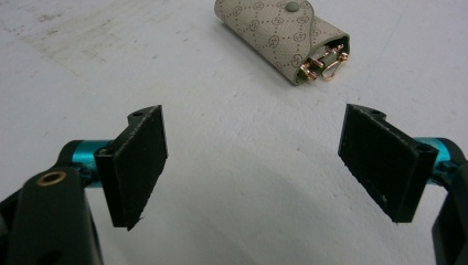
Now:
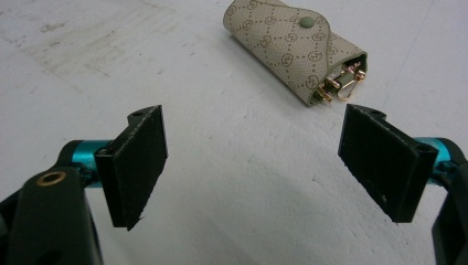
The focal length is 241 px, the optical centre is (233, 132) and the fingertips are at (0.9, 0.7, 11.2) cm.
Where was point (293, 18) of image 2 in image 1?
[279, 3]
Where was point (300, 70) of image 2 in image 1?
[285, 50]
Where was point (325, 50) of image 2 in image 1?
[308, 31]
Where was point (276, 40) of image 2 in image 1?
[264, 23]
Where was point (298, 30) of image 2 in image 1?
[284, 14]
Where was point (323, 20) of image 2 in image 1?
[308, 4]
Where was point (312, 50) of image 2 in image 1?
[297, 31]
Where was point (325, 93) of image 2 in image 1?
[309, 72]
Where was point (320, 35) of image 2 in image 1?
[305, 18]
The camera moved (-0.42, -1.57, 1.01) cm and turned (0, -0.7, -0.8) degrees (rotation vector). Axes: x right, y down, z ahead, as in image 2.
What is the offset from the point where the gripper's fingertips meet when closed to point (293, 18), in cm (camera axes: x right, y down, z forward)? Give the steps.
In image 1: (279, 3)
Lens distortion: small
With the camera's turn undone = (279, 3) rotated by (0, 0.7, 0.8) degrees = (284, 3)
Shift in y = 3 − 18 = -15 px
Pixels from centre = 3 − 132 = -129 px
Depth = (focal length × move down − pixels from centre × move ahead) / shift = (241 × (-1.57) − (-129) × 1.01) / (-15) = (-378.37 − (-130.29)) / (-15) = -248.08 / (-15) = 16.5 cm
Right of the camera = (x − centre x) × depth / focal length = (293 − 233) × 16.5 / 241 = 4.1 cm
Down from the camera = (y − centre y) × depth / focal length = (18 − 132) × 16.5 / 241 = -7.8 cm
From the fingertips = (right, down, depth) − fingertips = (4.1, -7.8, 16.5) − (0.9, 0.7, 11.2) = (3.2, -8.5, 5.3) cm
Is that point where the fingertips would close? no
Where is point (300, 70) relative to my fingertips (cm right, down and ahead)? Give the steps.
In image 1: (285, 50)
Lens distortion: small
With the camera's turn undone = (285, 50) rotated by (0, 0.7, 0.8) degrees = (289, 51)
Shift in y = 51 − 70 = -19 px
Pixels from centre = 51 − 132 = -81 px
Depth = (focal length × move down − pixels from centre × move ahead) / shift = (241 × (-1.57) − (-81) × 1.01) / (-19) = (-378.37 − (-81.81)) / (-19) = -296.56 / (-19) = 15.6 cm
Right of the camera = (x − centre x) × depth / focal length = (300 − 233) × 15.6 / 241 = 4.3 cm
Down from the camera = (y − centre y) × depth / focal length = (70 − 132) × 15.6 / 241 = -4.0 cm
From the fingertips = (right, down, depth) − fingertips = (4.3, -4.0, 15.6) − (0.9, 0.7, 11.2) = (3.4, -4.7, 4.4) cm
Is that point where the fingertips would close? no
